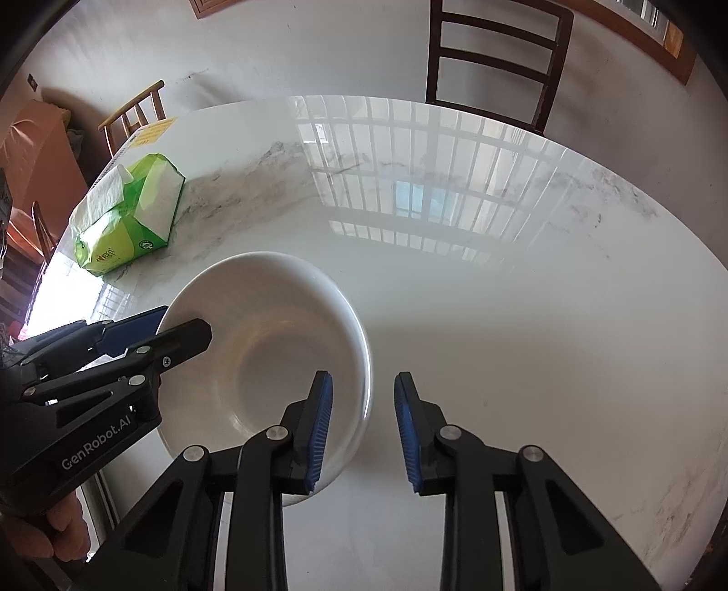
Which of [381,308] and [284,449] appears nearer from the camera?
[284,449]

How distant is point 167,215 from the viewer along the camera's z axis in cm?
21.8

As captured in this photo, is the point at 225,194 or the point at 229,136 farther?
the point at 229,136

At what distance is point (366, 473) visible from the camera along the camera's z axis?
0.143 meters

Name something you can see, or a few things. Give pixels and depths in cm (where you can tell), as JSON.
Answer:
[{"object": "green tissue pack", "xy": [128, 218]}, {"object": "white bowl", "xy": [260, 337], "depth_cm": 16.3}, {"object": "dark chair", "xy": [496, 59]}]

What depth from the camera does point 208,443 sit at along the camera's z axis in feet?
0.397

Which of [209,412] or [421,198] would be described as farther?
[421,198]

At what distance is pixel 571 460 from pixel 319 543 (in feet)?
0.560

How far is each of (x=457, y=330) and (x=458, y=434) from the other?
0.097 m

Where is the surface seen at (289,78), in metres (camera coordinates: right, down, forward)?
(-0.256, -0.802, 0.707)

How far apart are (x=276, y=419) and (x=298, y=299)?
0.072m

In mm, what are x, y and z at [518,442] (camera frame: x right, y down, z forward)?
(94, 81, 137)

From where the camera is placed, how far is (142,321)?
0.422 ft

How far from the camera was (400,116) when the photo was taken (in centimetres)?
24.5

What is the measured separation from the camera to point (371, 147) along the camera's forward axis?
0.753 ft

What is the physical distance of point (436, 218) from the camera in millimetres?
195

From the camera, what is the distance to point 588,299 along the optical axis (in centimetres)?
16.0

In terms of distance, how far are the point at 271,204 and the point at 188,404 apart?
16.9 centimetres
